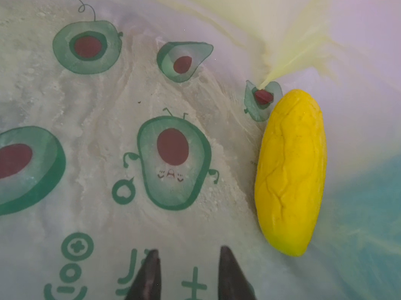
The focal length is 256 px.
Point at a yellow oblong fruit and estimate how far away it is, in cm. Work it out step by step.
Pixel: (290, 170)
Edge pixels: (279, 250), (304, 91)
Size in the image = sqrt((304 - 279)^2 + (250 - 91)^2) = 161 px
Real size: about 11.9 cm
Distance = focal length * real size / size in the image = 256 * 11.9 / 161 = 18.9 cm
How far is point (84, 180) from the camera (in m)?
0.16
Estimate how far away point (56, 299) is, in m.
0.13
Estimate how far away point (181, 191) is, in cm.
18.4
